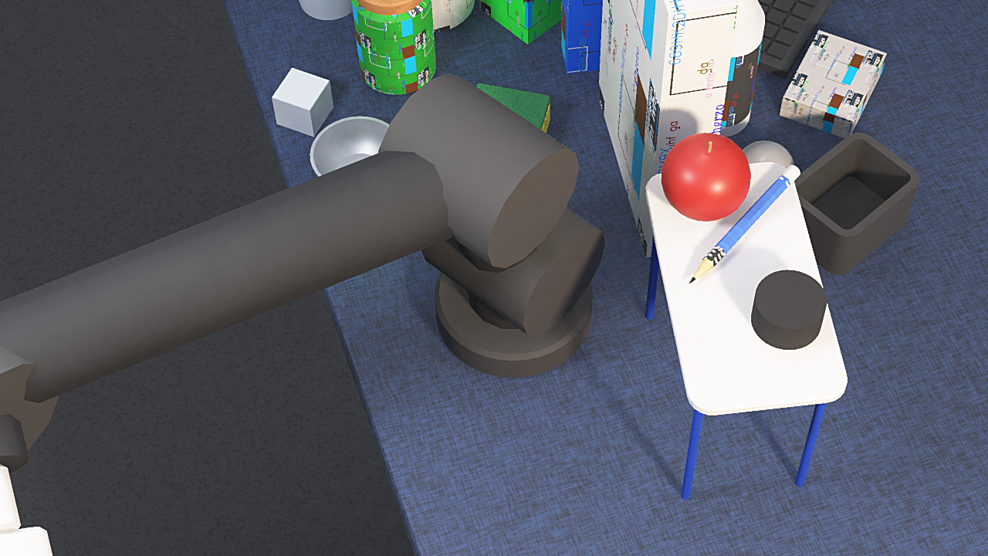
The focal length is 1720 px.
<question>Is the cap @ 788,310 in excess of 0.5 meters from the lens? Return a boolean.</question>
<answer>true</answer>
<question>In this photo, does the cube @ 302,102 lie less than 0.8 meters from the point the shot was taken from? Return a boolean.</question>
<answer>false</answer>
<question>In terms of distance to the camera, which is greater: the box @ 661,83 or the bin @ 854,201?</question>
<answer>the bin</answer>
<question>What's the distance from my viewpoint to the spot at pixel 408,259?</question>
<answer>1.5 meters</answer>
<question>How much distance separates the camera from the spot at pixel 371,150?</question>
<answer>1.6 meters</answer>
